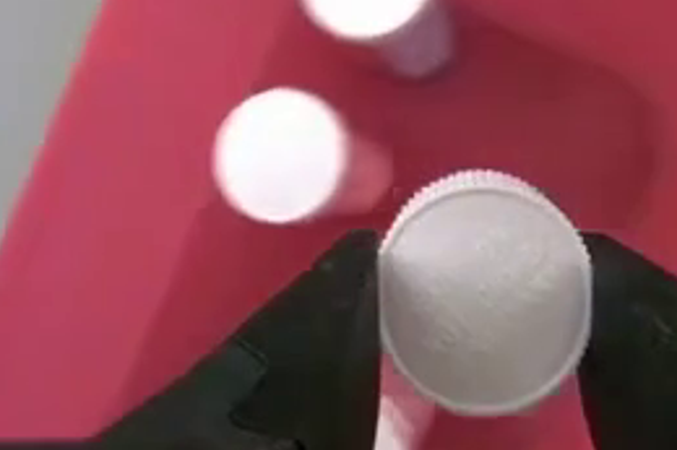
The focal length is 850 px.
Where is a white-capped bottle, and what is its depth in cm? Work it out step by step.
Pixel: (483, 292)
Endpoints: (485, 170), (485, 414)
Size in the image = 414 - 170 = 244 px
Physical size ≈ 2.6 cm
Depth = focal length × physical size / size in the image = 850 × 2.6 / 244 = 9.1 cm
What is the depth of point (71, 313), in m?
0.22
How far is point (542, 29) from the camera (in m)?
0.22
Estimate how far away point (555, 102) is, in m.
0.22
